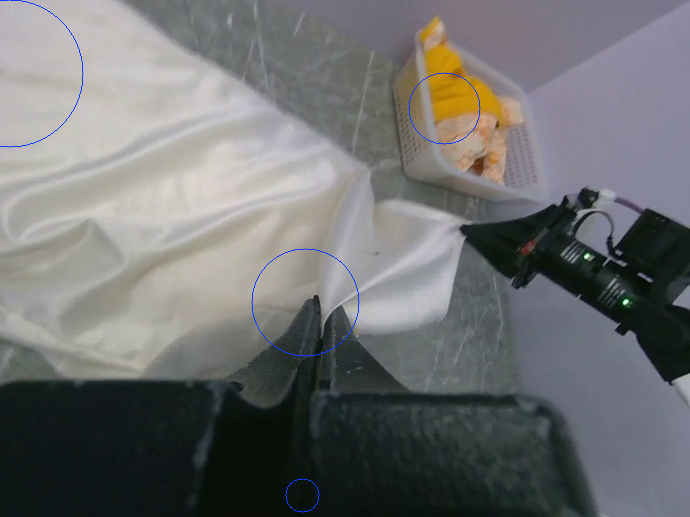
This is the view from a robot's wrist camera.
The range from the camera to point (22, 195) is 12.4 in.
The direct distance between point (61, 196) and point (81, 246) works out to 1.6 in.
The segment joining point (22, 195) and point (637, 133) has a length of 34.9 in.
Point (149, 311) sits 13.9 in from the camera.
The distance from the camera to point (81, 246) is 13.2 in.
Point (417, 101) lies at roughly 26.6 in from the camera.
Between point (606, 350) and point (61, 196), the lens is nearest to point (61, 196).
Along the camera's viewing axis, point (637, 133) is 28.9 in out.
